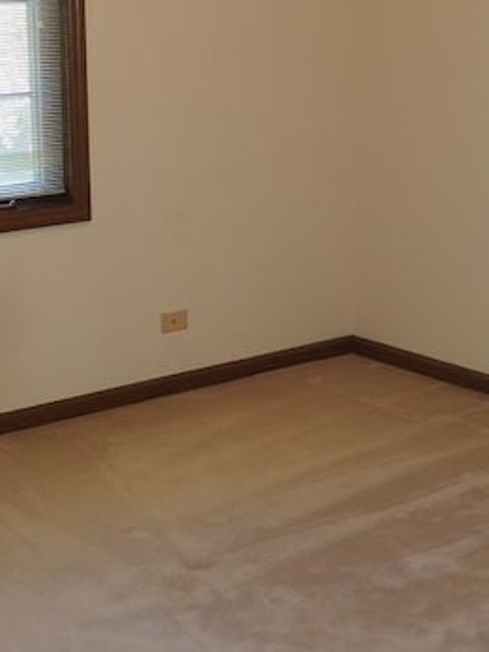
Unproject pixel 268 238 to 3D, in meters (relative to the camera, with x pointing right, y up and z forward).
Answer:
(0.10, 0.36, 5.09)

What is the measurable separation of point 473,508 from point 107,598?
1.21 m

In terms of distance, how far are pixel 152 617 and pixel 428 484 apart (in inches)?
47.0

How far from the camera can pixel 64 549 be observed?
3.62 m

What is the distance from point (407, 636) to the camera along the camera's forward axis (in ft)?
10.4

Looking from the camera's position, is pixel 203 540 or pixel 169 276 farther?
pixel 169 276

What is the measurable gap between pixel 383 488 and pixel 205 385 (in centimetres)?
117

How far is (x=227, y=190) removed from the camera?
490cm

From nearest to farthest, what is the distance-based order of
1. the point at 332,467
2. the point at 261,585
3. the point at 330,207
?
the point at 261,585 < the point at 332,467 < the point at 330,207

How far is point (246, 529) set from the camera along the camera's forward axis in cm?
375

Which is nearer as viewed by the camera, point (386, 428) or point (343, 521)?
point (343, 521)

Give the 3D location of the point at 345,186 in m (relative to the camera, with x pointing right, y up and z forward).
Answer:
(0.43, 0.60, 5.32)

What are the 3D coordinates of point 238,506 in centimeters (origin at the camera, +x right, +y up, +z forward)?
(-2, -56, 391)

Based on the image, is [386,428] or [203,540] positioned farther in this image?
[386,428]

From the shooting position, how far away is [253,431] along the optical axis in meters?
4.53

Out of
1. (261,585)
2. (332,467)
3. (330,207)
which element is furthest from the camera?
(330,207)

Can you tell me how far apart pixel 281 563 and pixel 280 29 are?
2.31 metres

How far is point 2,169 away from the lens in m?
4.37

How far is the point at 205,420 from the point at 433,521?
112 cm

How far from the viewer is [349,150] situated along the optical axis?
17.4 feet

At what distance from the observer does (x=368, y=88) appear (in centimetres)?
519

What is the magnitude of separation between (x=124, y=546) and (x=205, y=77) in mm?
1939

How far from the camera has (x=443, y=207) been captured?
4991 mm
